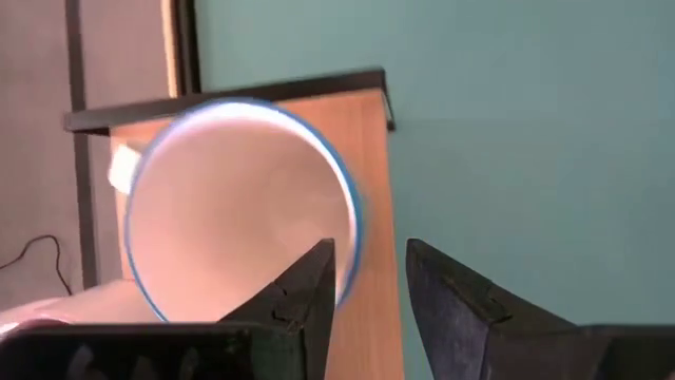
the spot at pixel [88, 58] distance to camera (millimetres) ... 1475
the spot at pixel [24, 120] range from camera (millimetres) ... 1558
the spot at pixel [527, 234] z distance from camera (millimetres) ... 321
direct distance the spot at pixel [581, 242]–the spot at pixel [24, 120] (millimetres) ... 2123
the spot at pixel [476, 26] depth from viewpoint (millimetres) ... 325
measured distance the spot at pixel [527, 234] to the spot at pixel [476, 26] (millimetres) ... 204
